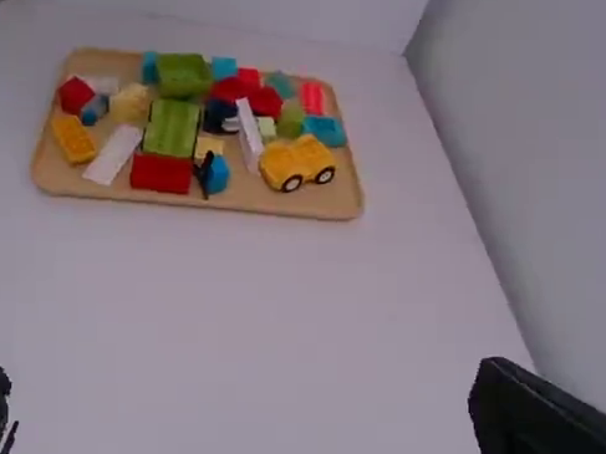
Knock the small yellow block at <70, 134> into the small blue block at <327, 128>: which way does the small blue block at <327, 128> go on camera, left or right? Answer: right
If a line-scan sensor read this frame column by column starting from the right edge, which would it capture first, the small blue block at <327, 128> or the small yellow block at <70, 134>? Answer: the small blue block
